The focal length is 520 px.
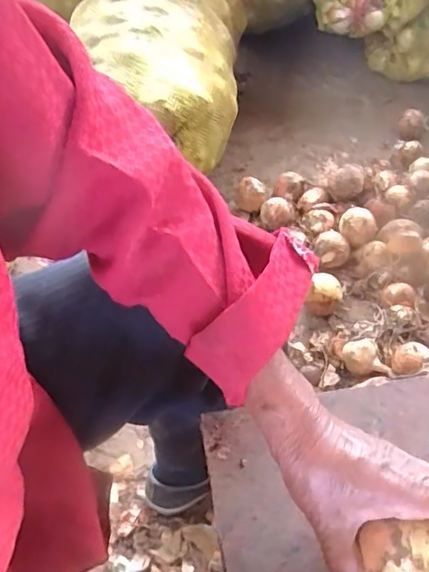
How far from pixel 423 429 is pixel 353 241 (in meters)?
0.571

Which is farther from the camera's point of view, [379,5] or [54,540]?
[379,5]

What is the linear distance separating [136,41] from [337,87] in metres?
0.659

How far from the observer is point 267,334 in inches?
11.82

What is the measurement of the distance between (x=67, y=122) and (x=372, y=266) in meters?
0.709

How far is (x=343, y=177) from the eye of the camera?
94.9cm

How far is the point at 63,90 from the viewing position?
0.868 feet

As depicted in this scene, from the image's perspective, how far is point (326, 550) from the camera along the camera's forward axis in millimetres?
296

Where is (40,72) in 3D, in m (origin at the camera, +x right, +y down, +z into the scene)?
(-0.077, -0.094, 0.242)

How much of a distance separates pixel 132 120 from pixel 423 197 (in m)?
0.781

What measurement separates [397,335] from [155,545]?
446 millimetres

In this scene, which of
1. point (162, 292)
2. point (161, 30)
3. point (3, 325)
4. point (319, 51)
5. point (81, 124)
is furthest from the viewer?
point (319, 51)

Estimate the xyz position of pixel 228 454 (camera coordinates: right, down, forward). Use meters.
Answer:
(0.012, 0.132, 0.395)

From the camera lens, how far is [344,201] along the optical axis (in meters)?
0.960

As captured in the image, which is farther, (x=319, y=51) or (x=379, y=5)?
(x=319, y=51)

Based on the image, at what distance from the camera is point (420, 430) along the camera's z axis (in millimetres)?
394

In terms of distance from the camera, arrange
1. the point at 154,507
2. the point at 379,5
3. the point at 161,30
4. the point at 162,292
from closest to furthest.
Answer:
the point at 162,292 < the point at 154,507 < the point at 161,30 < the point at 379,5

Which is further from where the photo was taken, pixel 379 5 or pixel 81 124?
pixel 379 5

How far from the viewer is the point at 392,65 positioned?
1284 mm

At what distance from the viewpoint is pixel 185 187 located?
326 mm

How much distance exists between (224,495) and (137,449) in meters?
0.370

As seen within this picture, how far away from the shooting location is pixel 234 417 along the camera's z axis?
1.348ft

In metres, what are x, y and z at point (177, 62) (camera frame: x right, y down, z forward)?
(-0.060, -0.381, 0.919)
